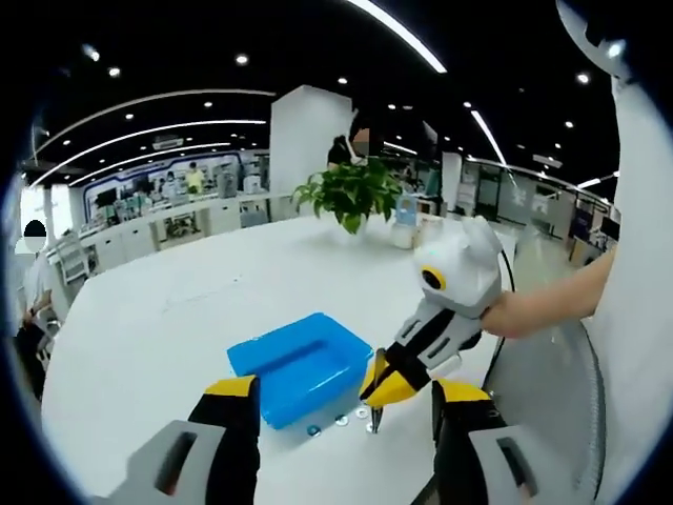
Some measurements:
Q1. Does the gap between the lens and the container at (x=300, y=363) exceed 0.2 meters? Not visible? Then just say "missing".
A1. yes

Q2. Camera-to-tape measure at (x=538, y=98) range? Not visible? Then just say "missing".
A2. missing

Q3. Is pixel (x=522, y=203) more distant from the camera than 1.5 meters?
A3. yes

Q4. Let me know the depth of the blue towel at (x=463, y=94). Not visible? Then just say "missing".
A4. missing

